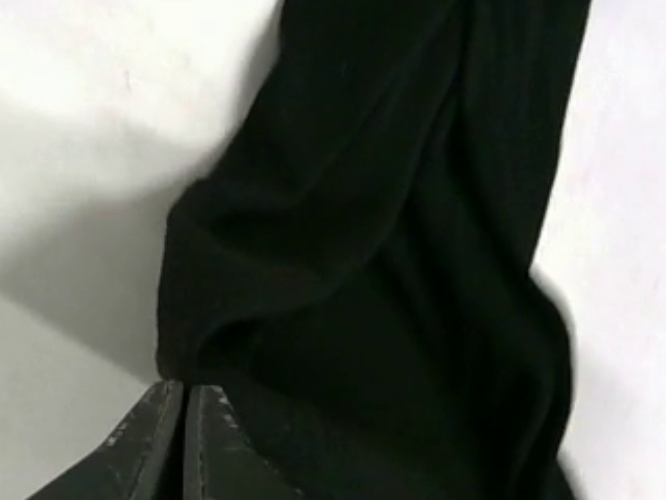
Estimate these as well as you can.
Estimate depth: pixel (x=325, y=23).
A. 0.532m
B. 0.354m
B
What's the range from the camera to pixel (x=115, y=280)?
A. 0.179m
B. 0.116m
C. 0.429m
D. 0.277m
D
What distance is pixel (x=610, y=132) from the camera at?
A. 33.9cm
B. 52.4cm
B
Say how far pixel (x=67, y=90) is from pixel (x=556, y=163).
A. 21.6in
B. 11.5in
B
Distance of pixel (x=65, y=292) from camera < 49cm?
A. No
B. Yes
B
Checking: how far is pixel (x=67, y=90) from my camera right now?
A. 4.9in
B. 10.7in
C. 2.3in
B
